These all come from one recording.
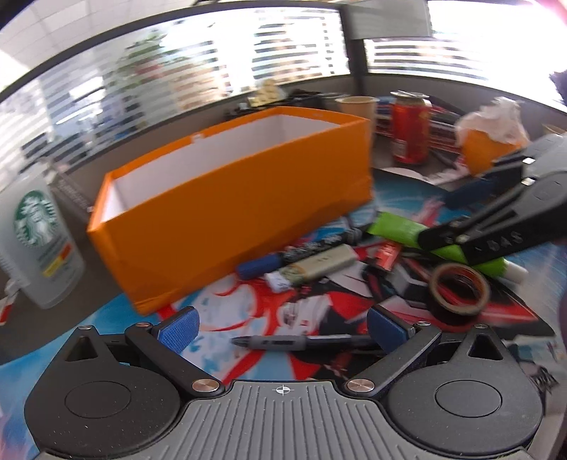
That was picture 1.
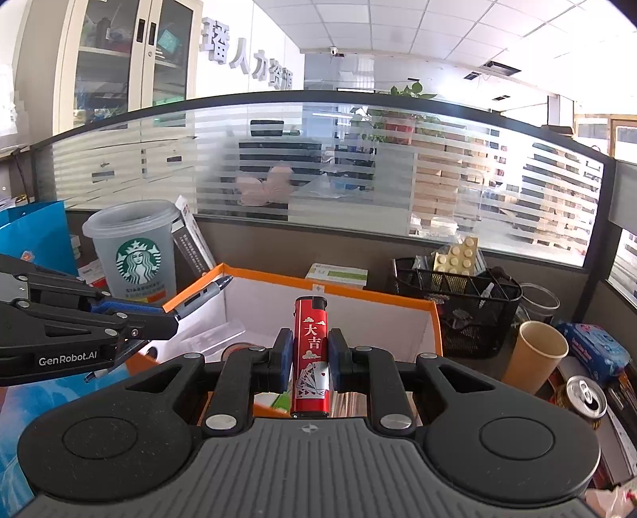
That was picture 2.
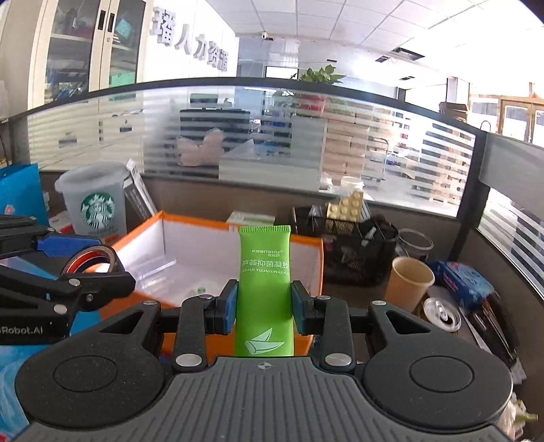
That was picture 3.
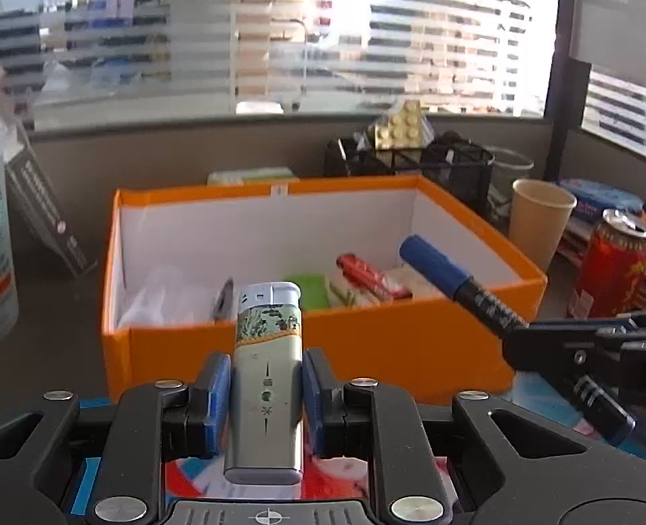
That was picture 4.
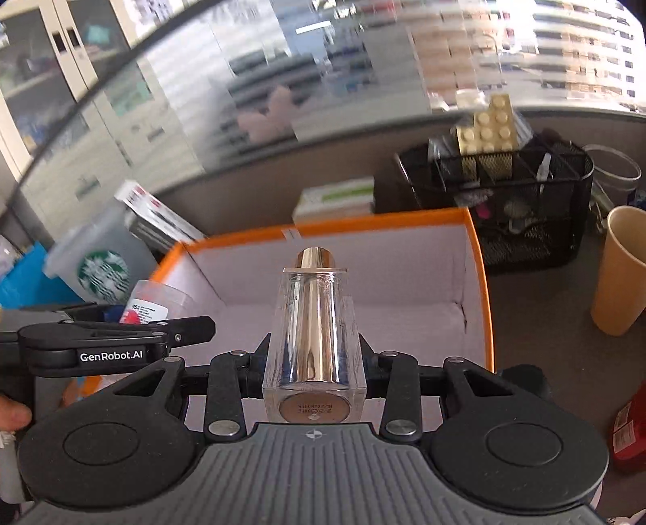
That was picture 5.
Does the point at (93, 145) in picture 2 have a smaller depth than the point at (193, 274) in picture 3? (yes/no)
No
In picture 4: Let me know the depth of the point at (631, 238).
0.395 m
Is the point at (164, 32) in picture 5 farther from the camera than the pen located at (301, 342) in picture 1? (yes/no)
Yes
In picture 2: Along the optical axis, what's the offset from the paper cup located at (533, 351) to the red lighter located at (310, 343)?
-0.137 m
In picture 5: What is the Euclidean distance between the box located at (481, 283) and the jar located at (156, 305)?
0.214 m
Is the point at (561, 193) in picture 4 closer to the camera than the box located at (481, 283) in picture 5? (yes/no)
No
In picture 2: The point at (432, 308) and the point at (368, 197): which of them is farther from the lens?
The point at (368, 197)
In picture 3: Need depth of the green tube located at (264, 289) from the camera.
0.121 m
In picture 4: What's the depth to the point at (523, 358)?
0.194 m
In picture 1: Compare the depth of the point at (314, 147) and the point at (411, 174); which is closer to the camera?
The point at (314, 147)
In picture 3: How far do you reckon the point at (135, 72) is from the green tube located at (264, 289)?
1.561 m
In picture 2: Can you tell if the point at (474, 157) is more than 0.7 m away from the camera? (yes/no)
No
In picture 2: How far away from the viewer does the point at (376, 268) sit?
0.480 m
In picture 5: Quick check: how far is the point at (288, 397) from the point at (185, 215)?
0.429 m
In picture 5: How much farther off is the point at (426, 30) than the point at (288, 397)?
0.132 m
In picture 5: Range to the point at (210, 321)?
0.201 m
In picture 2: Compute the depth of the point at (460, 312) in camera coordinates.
0.367 m
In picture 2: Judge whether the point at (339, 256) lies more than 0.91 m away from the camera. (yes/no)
No
